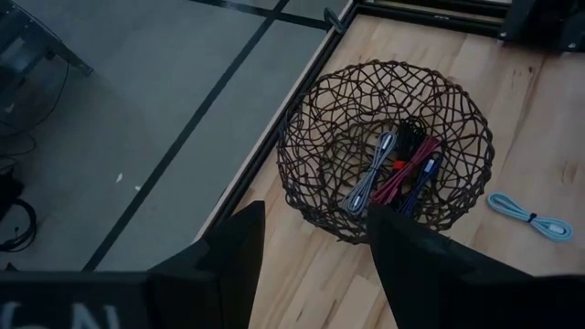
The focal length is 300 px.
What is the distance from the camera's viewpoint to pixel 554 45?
1.754 ft

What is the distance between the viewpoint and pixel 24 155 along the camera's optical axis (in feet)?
6.989

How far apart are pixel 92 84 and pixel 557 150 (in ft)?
9.110

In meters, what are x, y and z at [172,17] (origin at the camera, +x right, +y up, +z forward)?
(-0.996, 1.216, 2.388)

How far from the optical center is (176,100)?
6.525ft

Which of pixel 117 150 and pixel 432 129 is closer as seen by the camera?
pixel 432 129

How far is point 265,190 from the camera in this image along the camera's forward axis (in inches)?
22.51

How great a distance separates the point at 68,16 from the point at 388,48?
3.406 m

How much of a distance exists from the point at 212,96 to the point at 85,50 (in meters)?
1.480

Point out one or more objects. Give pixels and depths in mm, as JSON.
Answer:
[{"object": "basket", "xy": [384, 150], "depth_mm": 518}]

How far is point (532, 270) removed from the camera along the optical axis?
1.375 ft

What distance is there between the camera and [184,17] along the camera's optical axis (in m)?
2.346

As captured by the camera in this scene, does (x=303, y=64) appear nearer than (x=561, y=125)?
No

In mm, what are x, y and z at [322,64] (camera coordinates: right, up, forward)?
(62, 231, 663)

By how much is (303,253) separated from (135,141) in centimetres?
180.0

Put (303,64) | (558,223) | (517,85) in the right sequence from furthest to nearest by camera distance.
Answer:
(303,64), (517,85), (558,223)

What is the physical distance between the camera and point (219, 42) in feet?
6.946

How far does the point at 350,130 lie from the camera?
578mm
